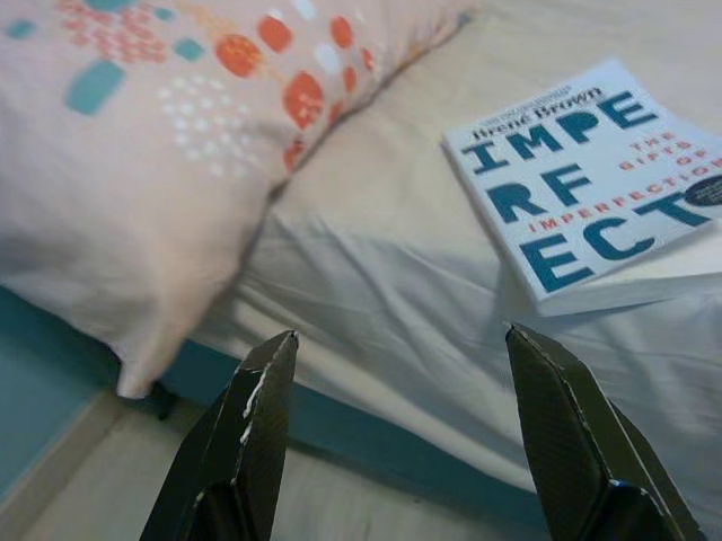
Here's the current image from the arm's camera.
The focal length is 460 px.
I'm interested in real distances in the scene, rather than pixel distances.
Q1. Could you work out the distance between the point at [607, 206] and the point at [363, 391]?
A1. ~227 millimeters.

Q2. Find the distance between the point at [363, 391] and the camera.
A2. ~380 millimeters.

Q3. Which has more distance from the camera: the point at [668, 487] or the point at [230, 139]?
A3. The point at [230, 139].

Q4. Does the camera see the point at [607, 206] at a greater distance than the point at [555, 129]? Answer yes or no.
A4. No.

